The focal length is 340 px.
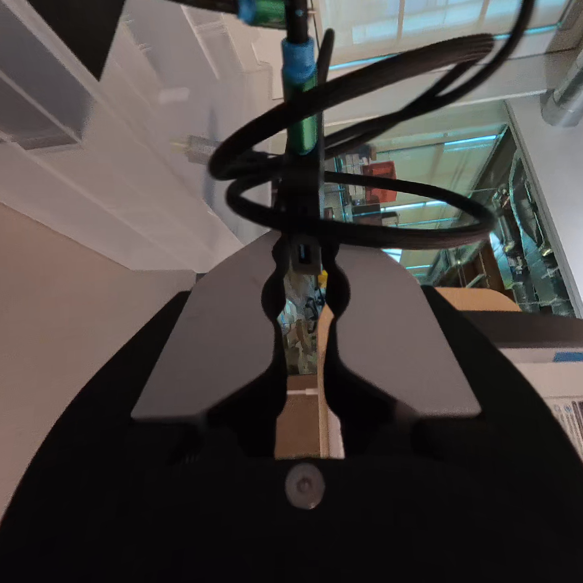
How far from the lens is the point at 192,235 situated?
181 millimetres

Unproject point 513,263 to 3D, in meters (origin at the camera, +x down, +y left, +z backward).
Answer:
(-0.353, -2.683, -3.925)

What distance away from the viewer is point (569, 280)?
2405 millimetres

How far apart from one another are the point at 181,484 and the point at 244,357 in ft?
0.090

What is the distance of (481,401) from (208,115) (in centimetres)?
30.8

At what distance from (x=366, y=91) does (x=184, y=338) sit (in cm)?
8.2

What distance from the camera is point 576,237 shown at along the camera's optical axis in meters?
2.419

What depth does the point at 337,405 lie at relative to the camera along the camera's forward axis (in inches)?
3.15

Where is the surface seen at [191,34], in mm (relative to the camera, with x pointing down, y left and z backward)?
(-216, 84, -263)

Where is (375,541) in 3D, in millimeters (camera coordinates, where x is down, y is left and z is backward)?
(32, -11, -49)

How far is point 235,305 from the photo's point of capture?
0.299 ft

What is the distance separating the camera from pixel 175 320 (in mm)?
88

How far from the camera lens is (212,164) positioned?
0.392ft

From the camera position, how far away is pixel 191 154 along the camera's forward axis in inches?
11.36

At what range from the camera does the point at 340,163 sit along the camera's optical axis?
3580 mm

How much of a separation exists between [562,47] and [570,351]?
3.834 meters

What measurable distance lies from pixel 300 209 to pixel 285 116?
3.4cm
